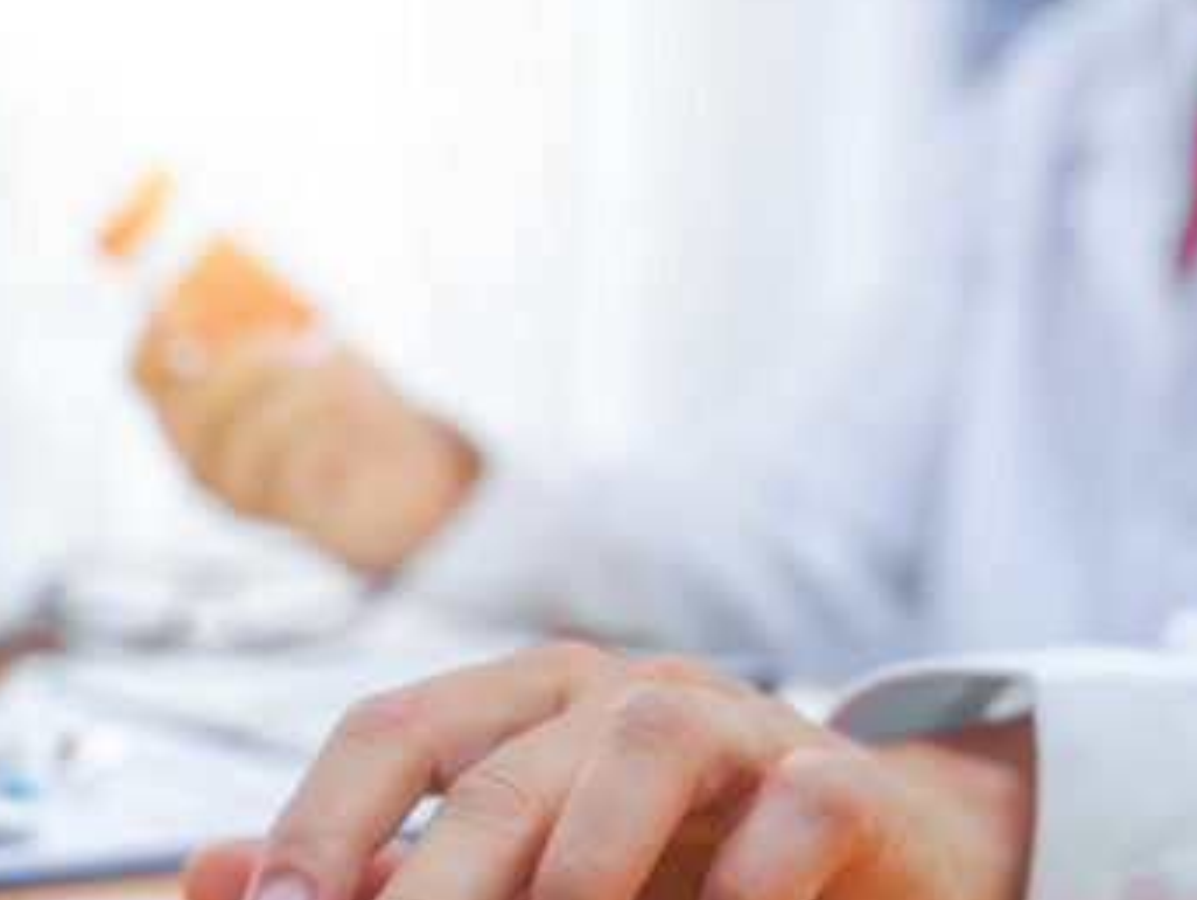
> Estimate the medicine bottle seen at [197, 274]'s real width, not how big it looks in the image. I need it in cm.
4.3 centimetres
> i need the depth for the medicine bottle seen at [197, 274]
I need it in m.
0.991 metres
